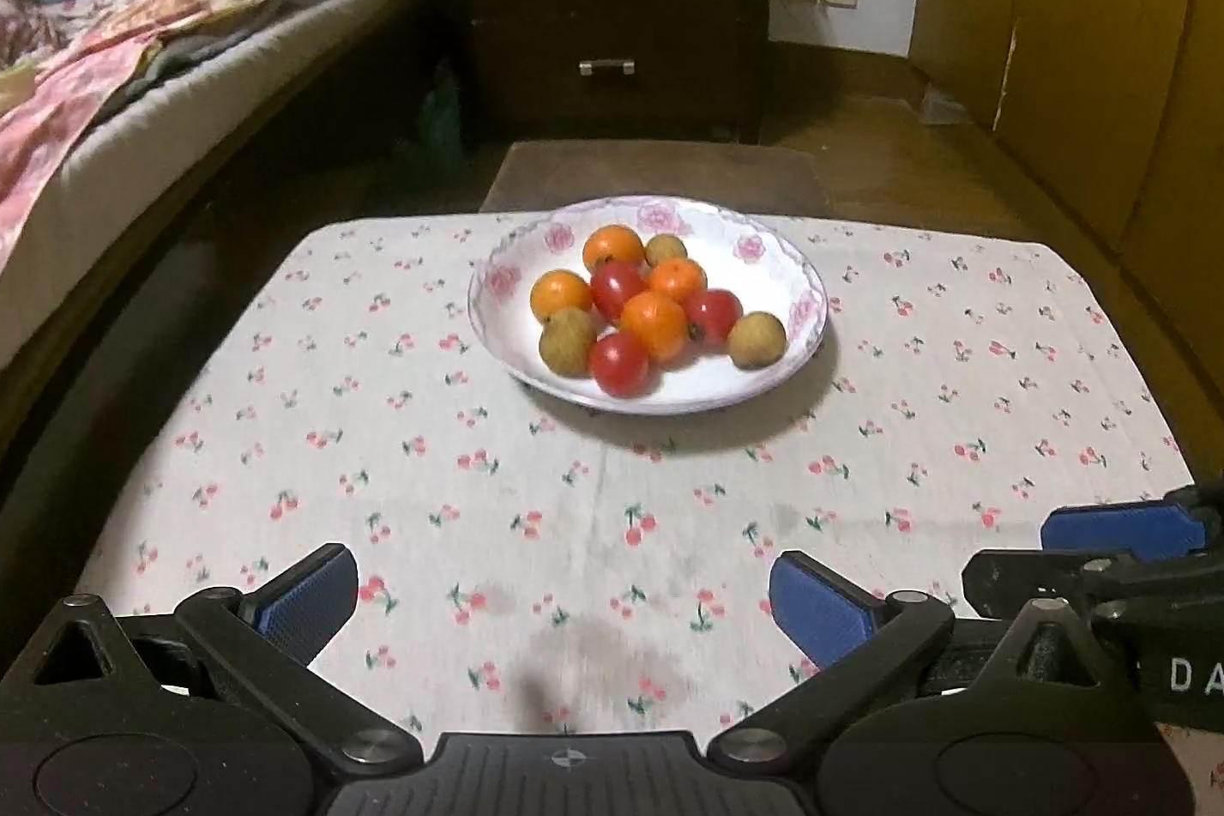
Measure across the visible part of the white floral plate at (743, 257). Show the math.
Actual span ≈ 18.2 cm
Edges: (468, 305), (827, 305)
Span in pixels = 827 - 468 = 359 px
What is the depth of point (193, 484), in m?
0.282
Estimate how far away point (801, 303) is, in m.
0.319
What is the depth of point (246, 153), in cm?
44.9
